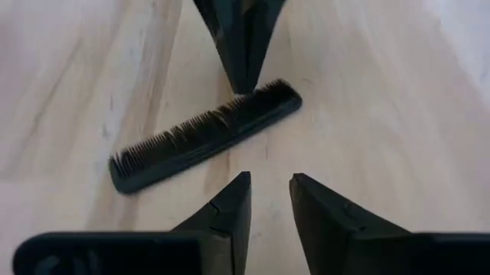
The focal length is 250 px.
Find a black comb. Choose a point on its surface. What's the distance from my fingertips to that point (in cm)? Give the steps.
Where the fingertips would meet: pixel (271, 182), depth ≈ 10.9 cm
Black comb: pixel (162, 156), depth ≈ 14.3 cm
Ahead = object depth - fingertip depth = 14.3 - 10.9 = 3.4 cm
Right of the fingertips ≈ -5.9 cm
Down from the fingertips ≈ -0.9 cm
Total distance = √(ahead² + right² + down²) = √(3.4² + (-5.9)² + (-0.9)²) = 6.9 cm
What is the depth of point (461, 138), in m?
0.167
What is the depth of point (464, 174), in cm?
15.4
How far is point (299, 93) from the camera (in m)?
0.178
